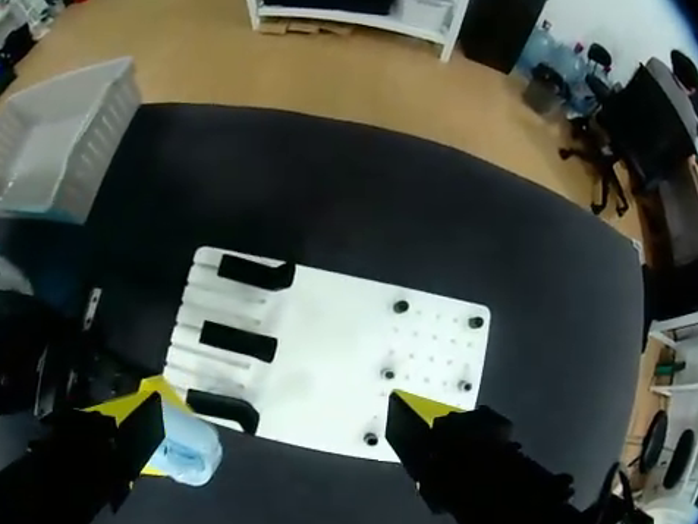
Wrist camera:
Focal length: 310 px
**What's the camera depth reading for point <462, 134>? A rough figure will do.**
1305 mm

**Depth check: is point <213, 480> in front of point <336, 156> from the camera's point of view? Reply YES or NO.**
YES

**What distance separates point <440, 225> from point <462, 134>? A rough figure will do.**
1222 mm

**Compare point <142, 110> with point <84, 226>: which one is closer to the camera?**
point <84, 226>

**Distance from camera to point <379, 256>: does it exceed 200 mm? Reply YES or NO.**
YES

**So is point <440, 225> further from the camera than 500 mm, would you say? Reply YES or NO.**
NO

